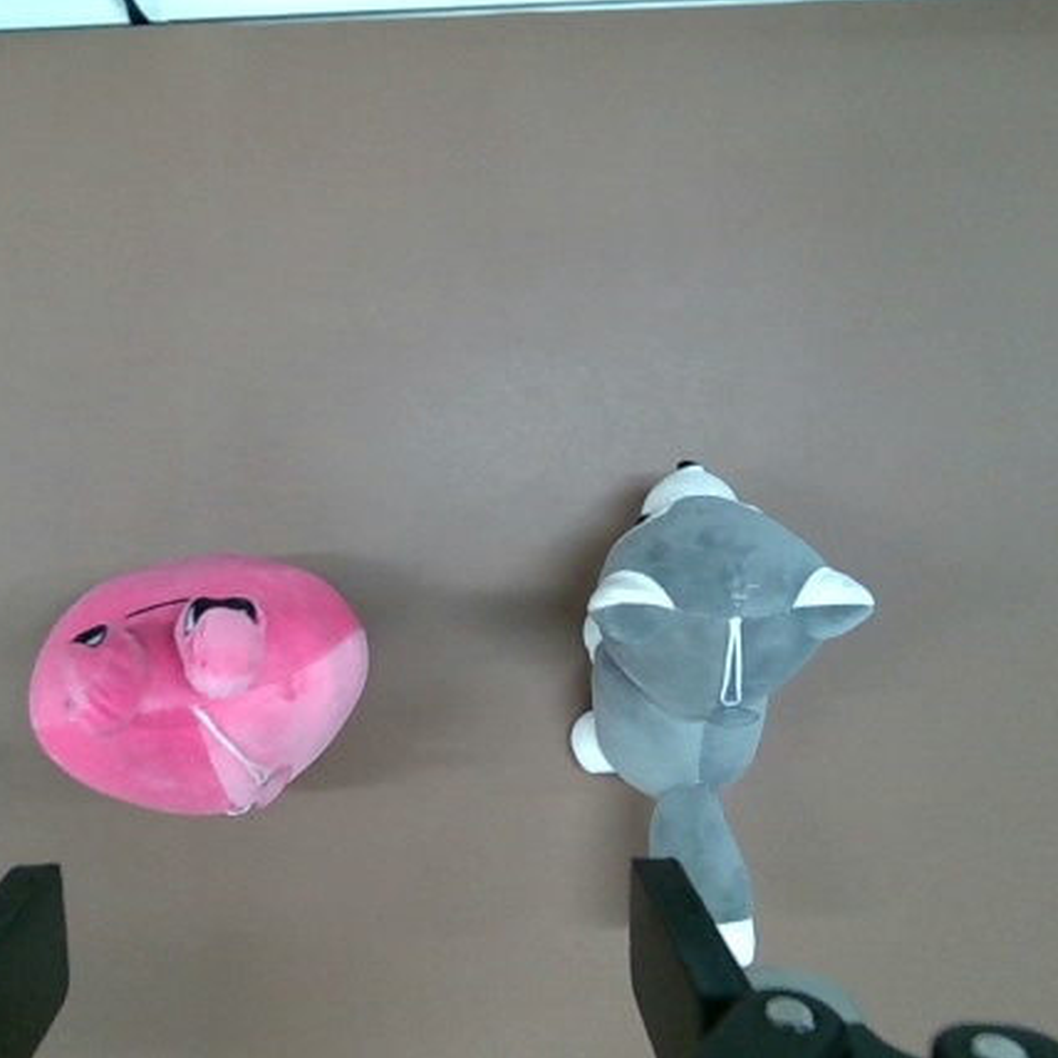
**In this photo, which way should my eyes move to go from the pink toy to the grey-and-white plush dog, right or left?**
right

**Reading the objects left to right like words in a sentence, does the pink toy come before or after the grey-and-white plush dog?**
before

